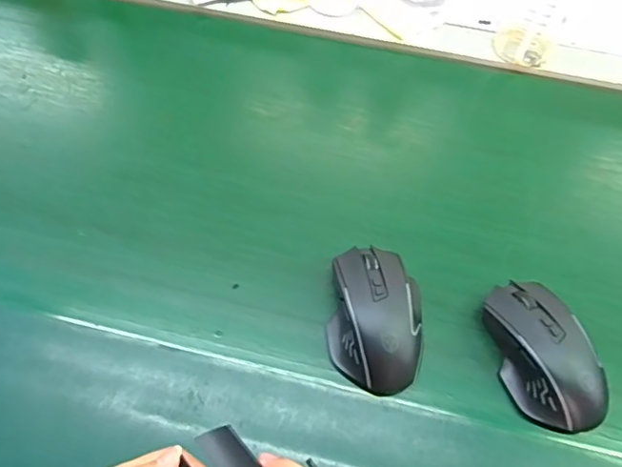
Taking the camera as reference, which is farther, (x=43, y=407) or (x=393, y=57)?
(x=393, y=57)

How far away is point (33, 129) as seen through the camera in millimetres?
529

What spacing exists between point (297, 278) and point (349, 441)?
0.453ft

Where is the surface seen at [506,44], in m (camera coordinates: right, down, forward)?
(0.222, -0.216, 0.624)

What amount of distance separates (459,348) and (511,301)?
0.056 metres

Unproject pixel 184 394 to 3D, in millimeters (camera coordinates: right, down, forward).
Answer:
(-95, 121, 395)

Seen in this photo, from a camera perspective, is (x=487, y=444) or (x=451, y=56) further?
(x=451, y=56)

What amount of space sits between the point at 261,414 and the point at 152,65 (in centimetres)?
54.0

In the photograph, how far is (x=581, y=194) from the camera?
1.792 ft

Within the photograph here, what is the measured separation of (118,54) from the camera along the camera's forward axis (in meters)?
0.724

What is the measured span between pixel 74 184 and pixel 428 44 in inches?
16.47

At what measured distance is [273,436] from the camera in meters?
0.383

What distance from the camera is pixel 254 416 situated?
1.277 feet

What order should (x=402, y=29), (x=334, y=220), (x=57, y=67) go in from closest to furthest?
(x=334, y=220) → (x=57, y=67) → (x=402, y=29)

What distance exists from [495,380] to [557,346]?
0.055 meters

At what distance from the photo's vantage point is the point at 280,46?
74.0 centimetres

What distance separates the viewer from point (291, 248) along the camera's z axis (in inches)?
18.50

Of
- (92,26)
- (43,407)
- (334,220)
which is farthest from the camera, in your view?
(92,26)

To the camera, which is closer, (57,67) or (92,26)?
(57,67)

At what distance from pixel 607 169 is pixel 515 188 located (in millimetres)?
98

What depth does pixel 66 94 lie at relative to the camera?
1.802 feet

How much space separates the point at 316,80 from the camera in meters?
0.763

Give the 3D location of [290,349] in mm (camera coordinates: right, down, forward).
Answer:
(-17, 93, 429)
